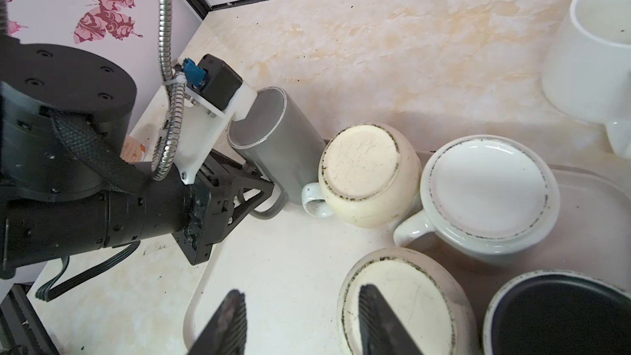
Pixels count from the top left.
Turned a quarter turn clockwise, would the black mug at (593, 341) sit above the upturned cream mug at (364, 169) in the picture?
Answer:
no
Putting the upturned cream mug at (364, 169) into the spot the white mug at (487, 193) currently occupies means moving it which way in the image, left or right?
Answer:
right
For which would a laser rangefinder at the camera measure a longer light flight time: the black mug at (593, 341) or the upturned cream mug at (364, 169)?
Answer:
the upturned cream mug
If I tell someone to run a cable straight from the camera to one object, which needs more cable, the black mug at (593, 341) or the upturned cream mug at (364, 169)?
Answer:
the upturned cream mug
If the photo were flipped vertically, which side would the black mug at (593, 341) be on, left or right?
Answer:
right
